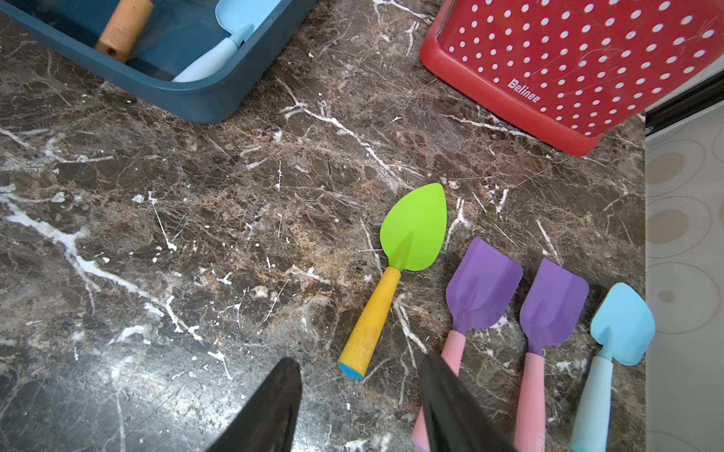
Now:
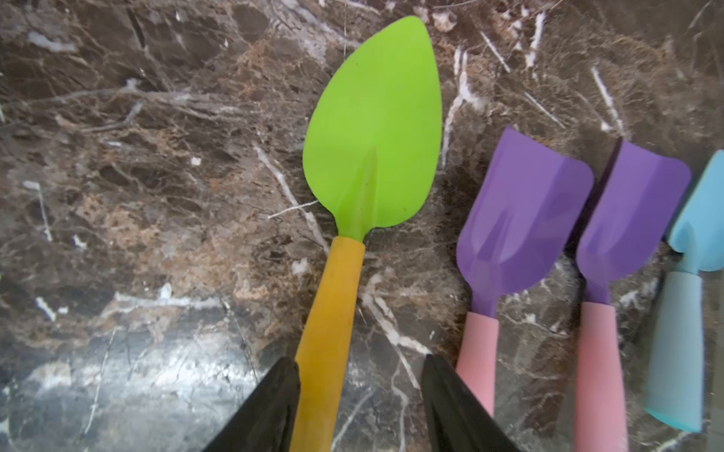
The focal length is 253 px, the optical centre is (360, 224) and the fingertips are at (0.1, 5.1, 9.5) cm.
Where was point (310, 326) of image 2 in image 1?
[366, 309]
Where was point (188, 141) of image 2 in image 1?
[336, 212]
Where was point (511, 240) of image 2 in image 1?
[479, 297]
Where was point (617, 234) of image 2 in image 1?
[551, 317]
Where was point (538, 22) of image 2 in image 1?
[504, 192]
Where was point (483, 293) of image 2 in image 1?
[460, 324]
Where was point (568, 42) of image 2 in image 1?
[522, 204]
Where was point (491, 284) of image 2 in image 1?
[465, 321]
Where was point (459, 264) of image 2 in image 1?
[447, 302]
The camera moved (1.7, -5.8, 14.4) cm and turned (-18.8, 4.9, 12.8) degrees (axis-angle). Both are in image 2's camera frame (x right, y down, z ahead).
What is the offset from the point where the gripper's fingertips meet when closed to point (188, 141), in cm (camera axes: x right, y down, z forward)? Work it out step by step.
In image 1: (336, 212)
Lens distortion: small
Corrected for the turn = (336, 212) rotated by (18.8, -4.9, -12.8) degrees = (299, 133)
Shift in x = 299 − 188 = 111 px
Pixels from centre = 299 − 360 = -61 px
Depth = (focal length × move right − pixels from centre × move ahead) / shift = (253 × 1.7 − (-61) × 14.4) / 111 = (430.1 − (-878.4)) / 111 = 1308.5 / 111 = 11.8 cm
Right of the camera ≈ -8.0 cm
Down from the camera ≈ -3.6 cm
From the fingertips = (right, down, depth) − fingertips = (-8.0, -3.6, 11.8) − (0.1, 5.1, 9.5) = (-8.1, -8.7, 2.3) cm
Is that point where the fingertips would close? no
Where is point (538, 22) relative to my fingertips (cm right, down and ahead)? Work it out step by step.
In image 1: (504, 192)
Lens distortion: small
Corrected for the turn = (504, 192) rotated by (18.8, -4.9, -12.8) degrees = (471, 72)
Shift in x = 471 − 538 = -67 px
Pixels from centre = 471 − 360 = 111 px
Depth = (focal length × move right − pixels from centre × move ahead) / shift = (253 × 1.7 − 111 × 14.4) / (-67) = (430.1 − 1598.4) / (-67) = -1168.3 / (-67) = 17.4 cm
Right of the camera ≈ 12.2 cm
Down from the camera ≈ -13.0 cm
From the fingertips = (right, down, depth) − fingertips = (12.2, -13.0, 17.4) − (0.1, 5.1, 9.5) = (12.1, -18.1, 7.9) cm
Is that point where the fingertips would close? no
